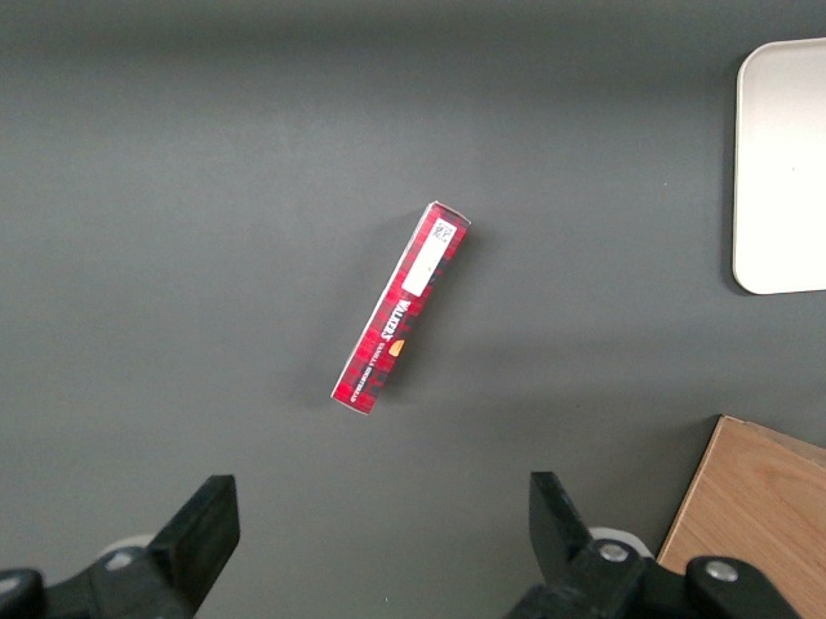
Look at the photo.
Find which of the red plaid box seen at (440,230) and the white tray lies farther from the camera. the white tray
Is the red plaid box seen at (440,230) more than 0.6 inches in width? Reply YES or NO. YES
